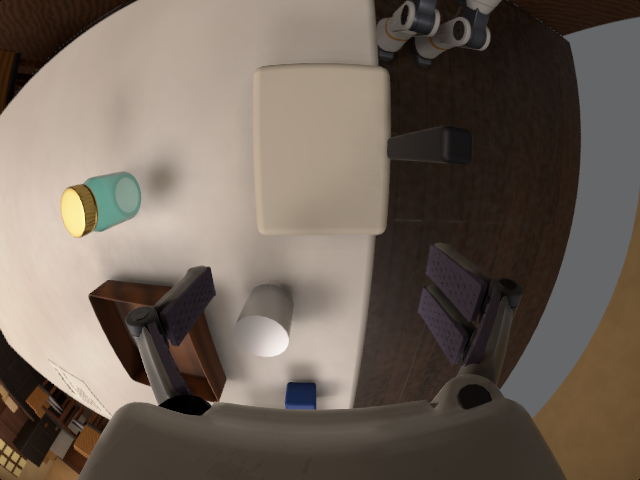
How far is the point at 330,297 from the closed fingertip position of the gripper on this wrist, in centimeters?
15.0

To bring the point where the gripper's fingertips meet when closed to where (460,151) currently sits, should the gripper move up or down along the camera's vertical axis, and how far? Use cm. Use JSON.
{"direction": "up", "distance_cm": 5.4}

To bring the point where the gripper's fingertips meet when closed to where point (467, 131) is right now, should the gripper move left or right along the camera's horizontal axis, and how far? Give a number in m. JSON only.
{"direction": "right", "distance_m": 0.054}

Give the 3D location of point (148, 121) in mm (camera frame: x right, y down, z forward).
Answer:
(-193, -133, 200)

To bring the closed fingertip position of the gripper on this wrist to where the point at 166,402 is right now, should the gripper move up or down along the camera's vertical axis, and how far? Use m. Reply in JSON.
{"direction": "down", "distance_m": 0.016}

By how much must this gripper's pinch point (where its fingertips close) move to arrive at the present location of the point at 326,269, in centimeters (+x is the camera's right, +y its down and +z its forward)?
(0.8, 0.9, 13.1)

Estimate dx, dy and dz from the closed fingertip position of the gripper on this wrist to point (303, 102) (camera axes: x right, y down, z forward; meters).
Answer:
(-0.011, -0.116, 0.016)

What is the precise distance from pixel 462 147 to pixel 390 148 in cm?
6.5

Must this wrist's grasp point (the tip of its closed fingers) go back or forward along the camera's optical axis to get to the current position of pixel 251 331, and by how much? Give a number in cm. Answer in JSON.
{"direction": "forward", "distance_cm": 8.7}

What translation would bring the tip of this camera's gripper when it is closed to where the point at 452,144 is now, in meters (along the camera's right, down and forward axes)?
(0.047, -0.056, -0.058)

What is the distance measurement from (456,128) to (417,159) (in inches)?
1.13

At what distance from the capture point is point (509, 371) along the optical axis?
146.4 cm

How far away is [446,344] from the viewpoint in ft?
0.322

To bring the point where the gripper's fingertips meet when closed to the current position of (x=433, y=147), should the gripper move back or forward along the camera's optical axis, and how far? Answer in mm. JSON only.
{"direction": "back", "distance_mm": 50}

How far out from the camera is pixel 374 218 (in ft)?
0.564

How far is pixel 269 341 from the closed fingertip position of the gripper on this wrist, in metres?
0.129

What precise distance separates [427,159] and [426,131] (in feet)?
0.038

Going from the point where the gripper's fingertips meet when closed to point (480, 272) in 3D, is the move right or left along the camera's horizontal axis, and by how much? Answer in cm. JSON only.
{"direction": "right", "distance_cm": 6.8}

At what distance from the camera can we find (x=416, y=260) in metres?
1.071

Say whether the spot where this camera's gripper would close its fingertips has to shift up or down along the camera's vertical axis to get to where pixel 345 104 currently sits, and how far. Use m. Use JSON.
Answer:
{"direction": "up", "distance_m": 0.115}
